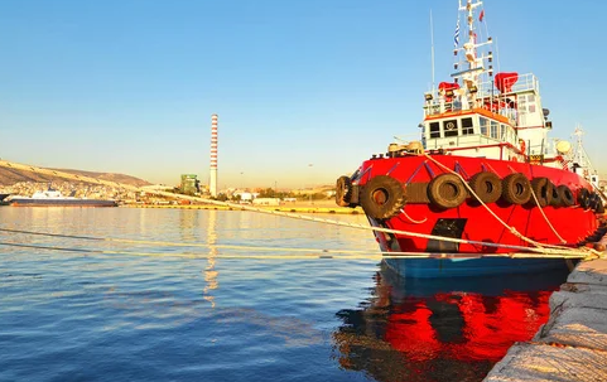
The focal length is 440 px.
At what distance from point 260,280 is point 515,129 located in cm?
1572

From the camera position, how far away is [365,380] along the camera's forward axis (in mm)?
6952

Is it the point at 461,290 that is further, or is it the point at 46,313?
the point at 461,290

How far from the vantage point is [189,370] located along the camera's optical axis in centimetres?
714

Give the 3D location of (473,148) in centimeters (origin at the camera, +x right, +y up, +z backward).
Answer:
(700, 176, -1818)

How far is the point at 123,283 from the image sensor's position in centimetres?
1554

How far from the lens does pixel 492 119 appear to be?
1880 cm

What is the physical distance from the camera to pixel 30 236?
3413 cm

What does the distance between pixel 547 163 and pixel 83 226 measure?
44.2 metres

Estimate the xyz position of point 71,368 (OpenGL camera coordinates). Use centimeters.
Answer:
(-387, -296, -711)

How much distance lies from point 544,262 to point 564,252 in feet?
30.1

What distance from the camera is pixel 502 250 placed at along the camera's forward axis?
51.1 ft

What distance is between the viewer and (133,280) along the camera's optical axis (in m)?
16.1

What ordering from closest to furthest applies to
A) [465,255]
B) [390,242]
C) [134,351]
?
[134,351] < [465,255] < [390,242]

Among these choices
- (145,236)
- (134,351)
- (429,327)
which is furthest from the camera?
(145,236)

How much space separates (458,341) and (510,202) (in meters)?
6.90

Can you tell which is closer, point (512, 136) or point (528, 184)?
point (528, 184)

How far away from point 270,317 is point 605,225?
39715mm

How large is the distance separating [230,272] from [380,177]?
7999mm

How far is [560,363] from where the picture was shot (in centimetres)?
463

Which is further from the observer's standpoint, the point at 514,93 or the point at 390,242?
the point at 514,93

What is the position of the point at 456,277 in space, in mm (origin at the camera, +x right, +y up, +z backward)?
(5444, -3119, -15708)

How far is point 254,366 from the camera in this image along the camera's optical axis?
7.35m
